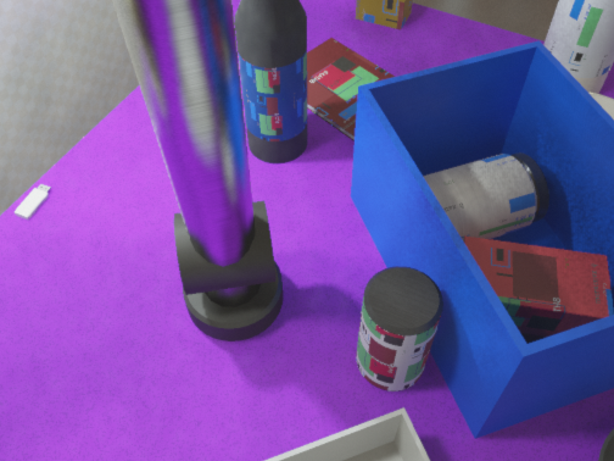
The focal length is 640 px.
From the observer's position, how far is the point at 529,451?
0.583 m

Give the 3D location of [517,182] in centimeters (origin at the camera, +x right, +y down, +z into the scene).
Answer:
(21.4, -4.9, 65.9)

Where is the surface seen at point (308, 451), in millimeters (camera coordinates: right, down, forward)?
(1, 177, 521)

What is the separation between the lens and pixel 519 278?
601 millimetres

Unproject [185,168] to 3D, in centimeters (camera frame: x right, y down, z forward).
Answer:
(-8.0, -4.1, 41.7)

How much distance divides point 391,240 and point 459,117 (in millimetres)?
162

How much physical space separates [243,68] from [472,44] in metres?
0.397

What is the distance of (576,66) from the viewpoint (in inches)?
31.72

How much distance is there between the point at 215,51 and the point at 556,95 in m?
0.439

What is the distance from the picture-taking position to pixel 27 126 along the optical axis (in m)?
0.959

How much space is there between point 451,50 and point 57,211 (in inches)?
22.80

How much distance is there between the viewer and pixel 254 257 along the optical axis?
565 mm

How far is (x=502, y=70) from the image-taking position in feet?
2.174

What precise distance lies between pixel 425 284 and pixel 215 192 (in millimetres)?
204

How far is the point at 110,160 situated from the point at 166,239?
15.1 cm

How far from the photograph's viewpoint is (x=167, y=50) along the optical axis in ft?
1.028

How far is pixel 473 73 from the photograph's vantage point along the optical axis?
2.138 feet

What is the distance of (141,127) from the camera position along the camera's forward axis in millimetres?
829
